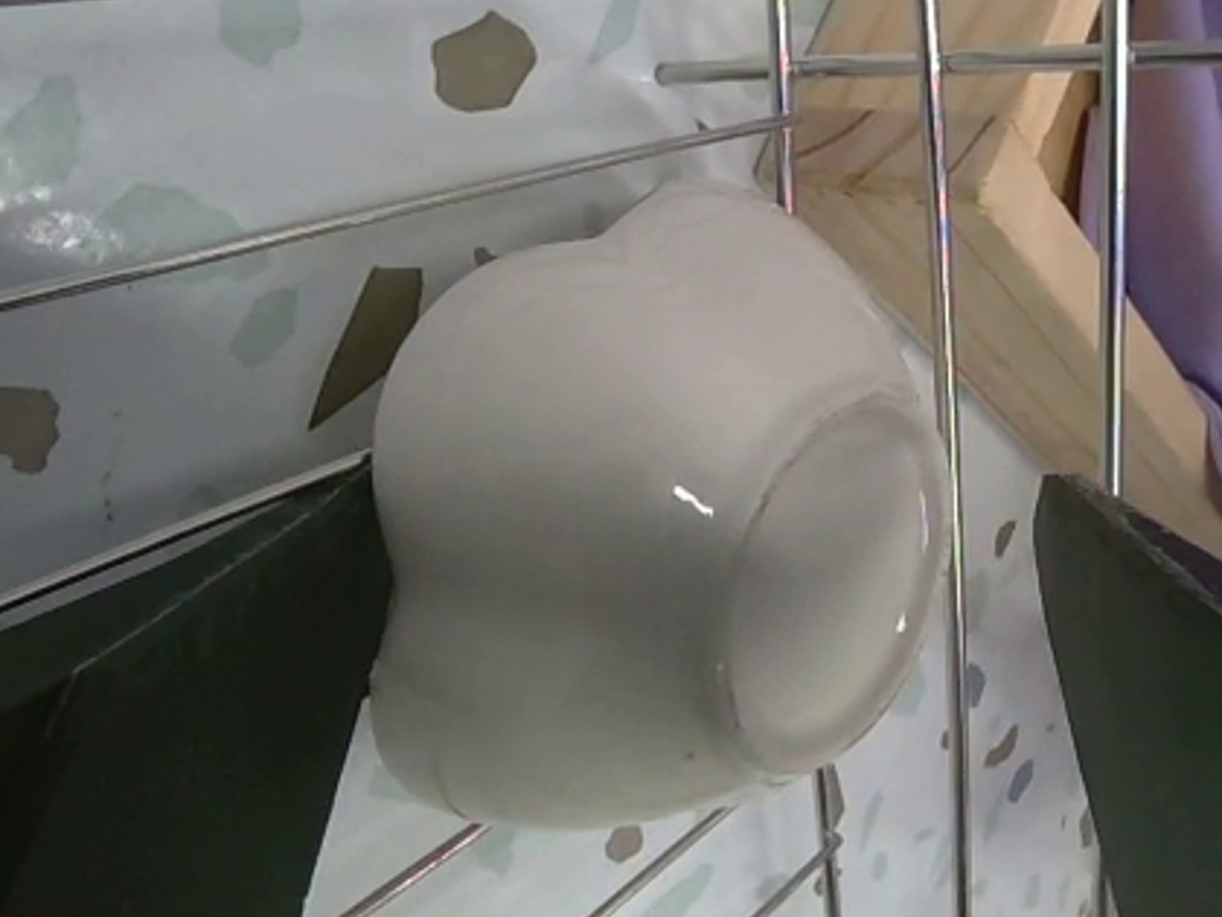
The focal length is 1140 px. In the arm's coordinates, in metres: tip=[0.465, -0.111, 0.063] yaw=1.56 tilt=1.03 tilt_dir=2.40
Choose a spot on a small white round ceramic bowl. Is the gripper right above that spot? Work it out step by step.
Small white round ceramic bowl: pixel (661, 461)
Spot straight below the gripper: (712, 505)
Gap right in the picture: about -0.015 m
Gap up in the picture: about 0.011 m
Picture right, in the arm's axes = (cos(yaw), sin(yaw)) = (cos(1.56), sin(1.56)) = (0.011, 1.000)
Picture up, in the arm's axes = (-sin(yaw), cos(yaw)) = (-1.000, 0.011)
Move = gap right * picture right + gap up * picture up = -0.015 * (0.011, 1.000) + 0.011 * (-1.000, 0.011) = (-0.011, -0.015) m
Goal = tip + move = (0.465, -0.111) + (-0.011, -0.015) = (0.454, -0.126) m
Length of the move = sqrt((-0.011)^2 + (-0.015)^2) = 0.019 m
Lined up (within 0.02 m)? 0.019 < 0.02, so yes
